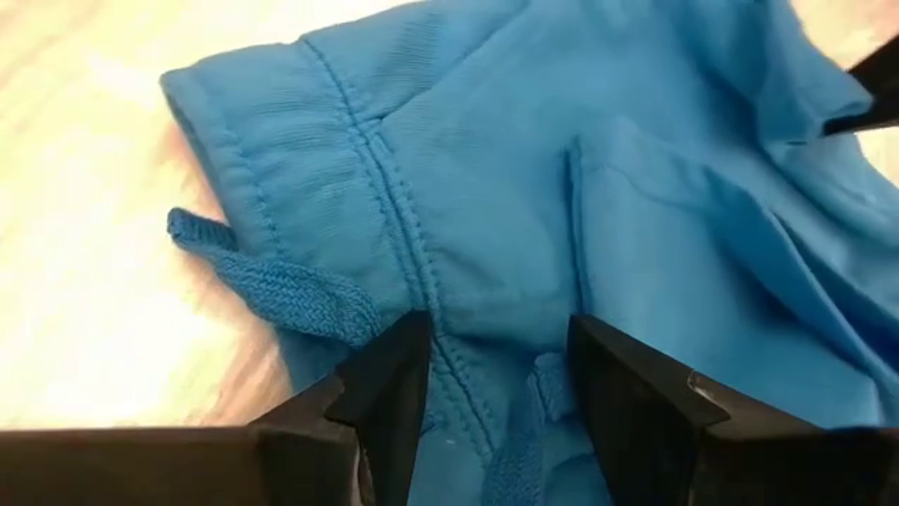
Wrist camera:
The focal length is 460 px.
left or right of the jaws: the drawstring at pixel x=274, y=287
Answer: Left.
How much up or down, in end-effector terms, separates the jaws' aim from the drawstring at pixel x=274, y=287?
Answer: 1.6 cm up.
